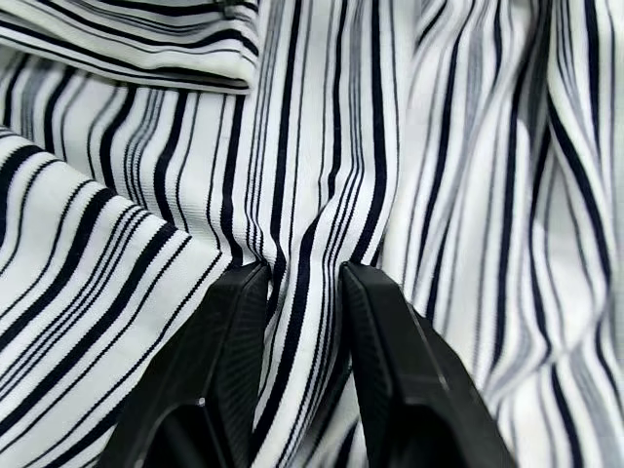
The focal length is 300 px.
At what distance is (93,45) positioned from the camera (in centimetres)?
10.5

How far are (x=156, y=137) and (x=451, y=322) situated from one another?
119mm

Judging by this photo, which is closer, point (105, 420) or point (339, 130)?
point (105, 420)

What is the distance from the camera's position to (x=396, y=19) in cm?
11.3

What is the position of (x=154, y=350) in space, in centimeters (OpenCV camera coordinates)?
(-4.7, 3.0, 8.8)

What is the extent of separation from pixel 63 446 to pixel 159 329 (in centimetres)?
4.1

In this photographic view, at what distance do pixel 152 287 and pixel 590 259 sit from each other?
14.1cm

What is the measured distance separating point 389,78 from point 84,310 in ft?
0.422

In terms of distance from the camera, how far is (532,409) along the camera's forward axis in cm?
9.1

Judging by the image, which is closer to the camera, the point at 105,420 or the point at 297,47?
the point at 105,420

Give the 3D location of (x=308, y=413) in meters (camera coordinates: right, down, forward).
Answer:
(-0.001, 0.047, 0.086)

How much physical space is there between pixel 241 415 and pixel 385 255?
0.062m

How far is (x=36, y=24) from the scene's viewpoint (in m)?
0.100

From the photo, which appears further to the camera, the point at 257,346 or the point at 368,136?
the point at 368,136

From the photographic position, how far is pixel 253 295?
78mm

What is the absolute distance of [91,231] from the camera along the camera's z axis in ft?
0.309

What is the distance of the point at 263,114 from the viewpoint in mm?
110

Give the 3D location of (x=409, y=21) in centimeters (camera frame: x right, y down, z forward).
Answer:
(3.7, -8.8, 11.3)

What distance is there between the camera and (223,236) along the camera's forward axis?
0.098m

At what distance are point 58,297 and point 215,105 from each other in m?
0.083

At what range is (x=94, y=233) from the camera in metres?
0.094
